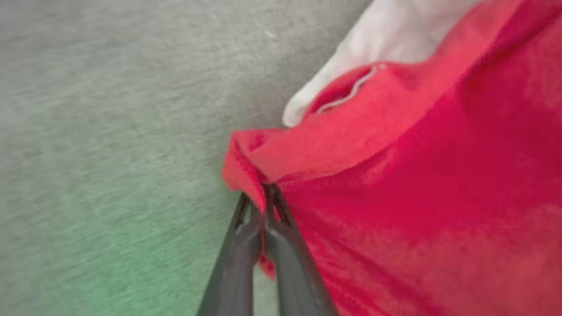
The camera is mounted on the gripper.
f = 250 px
Input: Now find how far the spot at 228,62 is from the spot at 139,53. [inches] Leave out the unit.
Output: 1.4
Input: I want to know how far the spot at 138,264 is from the spot at 74,278. [inches] Leave out the unit.
Output: 1.0
Input: Tell me the distance from the viewpoint to the spot at 91,151. [inches] Leave out the unit.
Output: 3.5
Input: How far is the spot at 139,53 from where the picture was taken? [inches] Leave out the unit.
Output: 3.6
Input: Estimate depth: the spot at 230,77. [inches] Leave out the unit.
Output: 4.0
